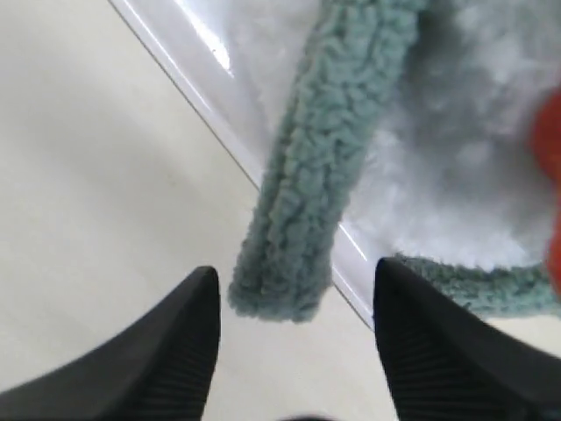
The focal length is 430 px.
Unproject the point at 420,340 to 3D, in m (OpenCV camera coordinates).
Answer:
(0.028, 0.029, 0.085)

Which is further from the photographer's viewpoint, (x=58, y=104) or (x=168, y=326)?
(x=58, y=104)

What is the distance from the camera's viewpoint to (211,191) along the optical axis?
20.5cm

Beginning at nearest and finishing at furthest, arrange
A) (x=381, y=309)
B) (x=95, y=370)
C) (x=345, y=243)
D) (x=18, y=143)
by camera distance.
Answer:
1. (x=95, y=370)
2. (x=381, y=309)
3. (x=18, y=143)
4. (x=345, y=243)

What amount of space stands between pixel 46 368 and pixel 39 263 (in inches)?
2.04

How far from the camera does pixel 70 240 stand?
0.197 meters

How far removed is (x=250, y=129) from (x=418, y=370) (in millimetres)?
138

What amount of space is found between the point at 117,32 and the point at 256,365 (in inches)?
6.78

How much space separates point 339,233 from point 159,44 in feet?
0.404

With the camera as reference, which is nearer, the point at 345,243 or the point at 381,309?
the point at 381,309

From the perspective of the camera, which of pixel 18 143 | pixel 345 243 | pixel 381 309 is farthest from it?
pixel 345 243

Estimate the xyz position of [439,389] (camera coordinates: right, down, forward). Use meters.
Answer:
(0.028, 0.034, 0.075)

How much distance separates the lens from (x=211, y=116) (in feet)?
0.649

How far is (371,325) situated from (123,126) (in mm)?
160

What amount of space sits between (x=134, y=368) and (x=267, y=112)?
0.150 m

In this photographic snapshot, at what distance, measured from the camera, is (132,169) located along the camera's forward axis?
0.197m

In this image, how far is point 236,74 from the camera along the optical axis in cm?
19.7

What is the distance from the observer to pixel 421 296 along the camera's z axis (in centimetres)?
9.2

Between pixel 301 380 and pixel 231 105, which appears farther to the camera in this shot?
pixel 301 380

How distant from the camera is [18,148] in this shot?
0.614 feet

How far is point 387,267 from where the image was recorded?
0.110m

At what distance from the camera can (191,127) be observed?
0.198 meters

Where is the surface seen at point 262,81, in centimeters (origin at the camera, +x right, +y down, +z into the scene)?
(-0.8, -5.2, 19.9)
